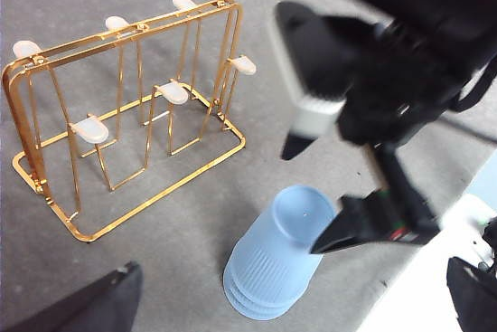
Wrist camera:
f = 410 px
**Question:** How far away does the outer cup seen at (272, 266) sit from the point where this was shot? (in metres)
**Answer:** 0.349 m

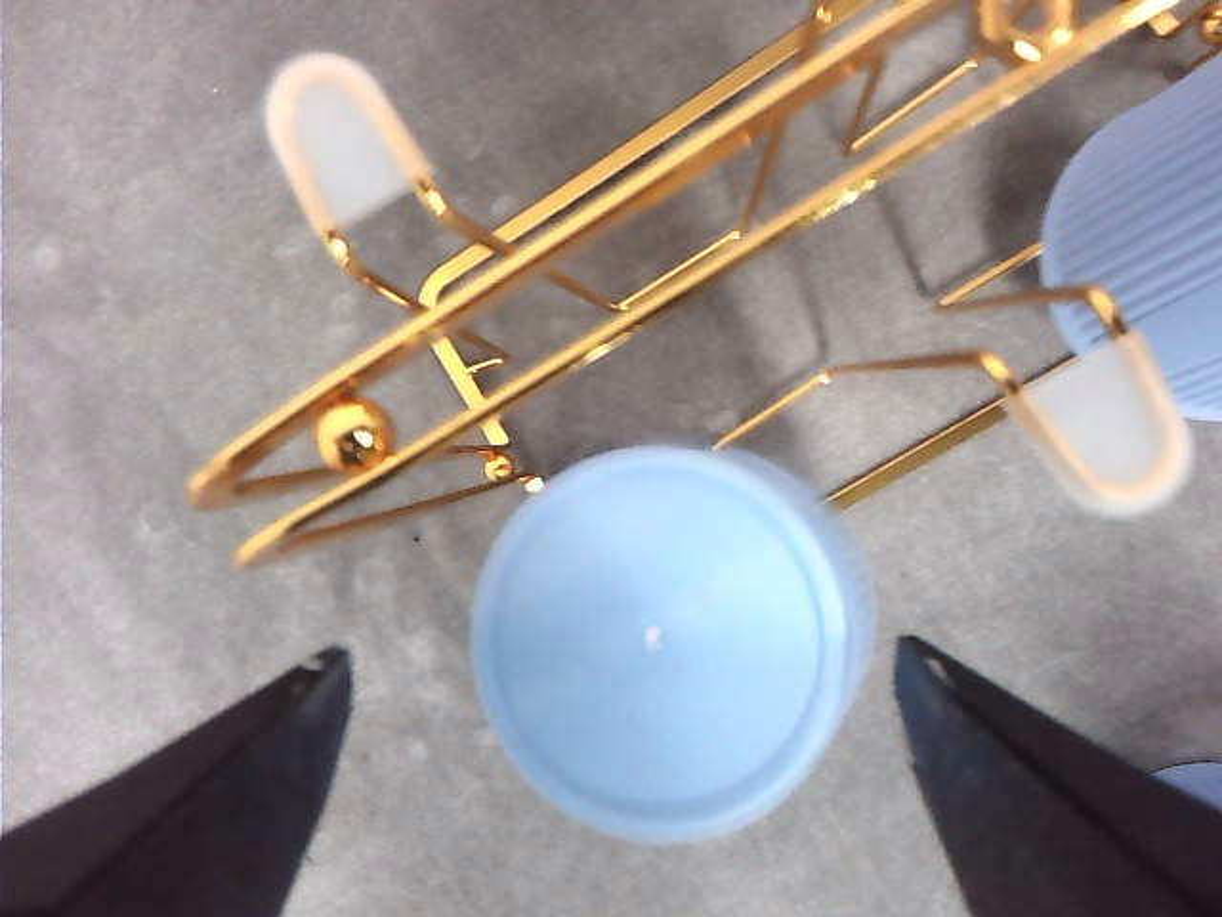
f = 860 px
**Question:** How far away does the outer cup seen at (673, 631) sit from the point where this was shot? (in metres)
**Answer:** 0.130 m

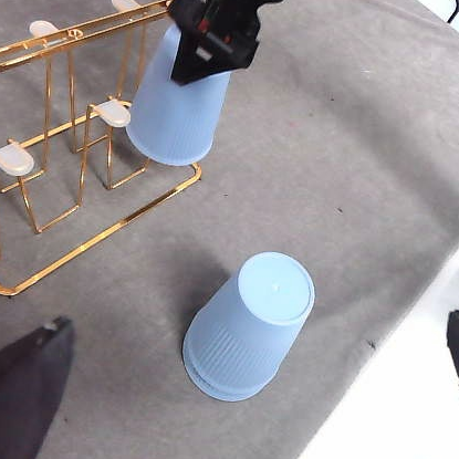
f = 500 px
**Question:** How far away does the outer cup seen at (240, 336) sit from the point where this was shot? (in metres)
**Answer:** 0.353 m

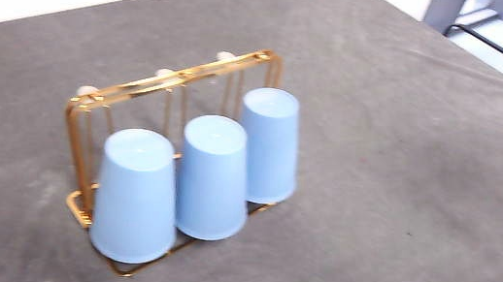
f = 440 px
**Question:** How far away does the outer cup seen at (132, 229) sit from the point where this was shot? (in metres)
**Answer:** 0.390 m

